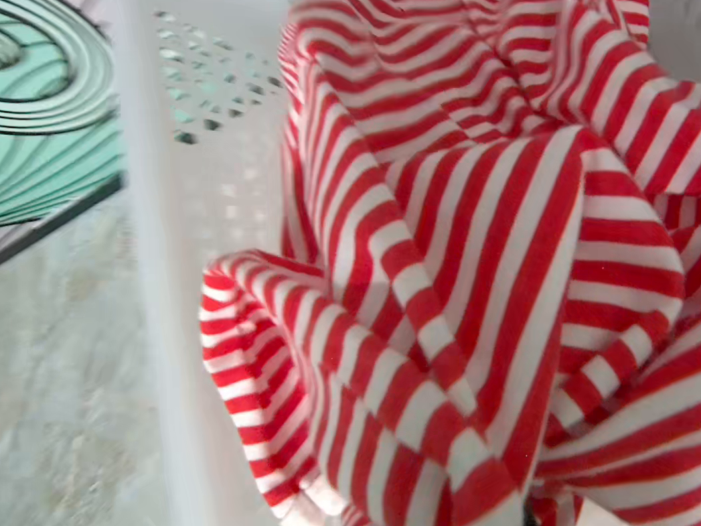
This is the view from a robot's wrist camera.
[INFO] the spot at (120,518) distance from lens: 31 cm
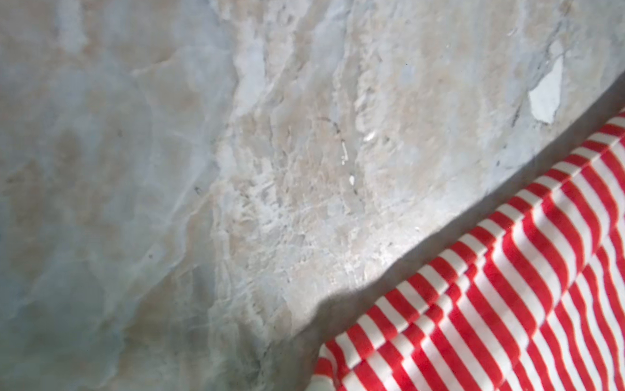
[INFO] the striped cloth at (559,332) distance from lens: 12 cm
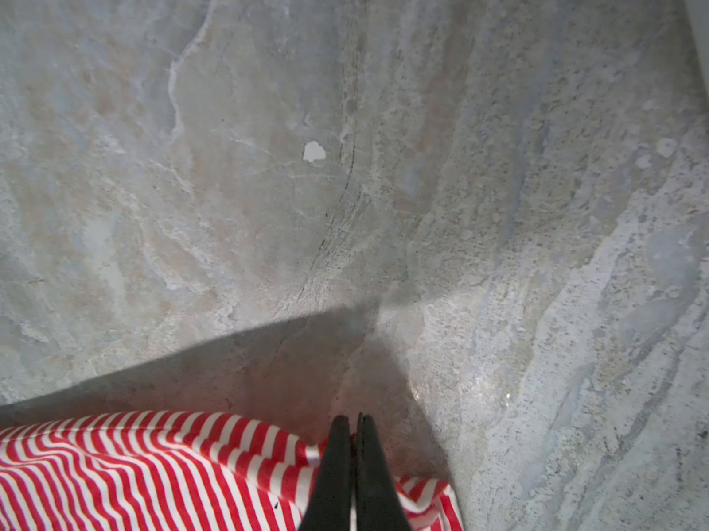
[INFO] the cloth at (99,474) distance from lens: 15 cm
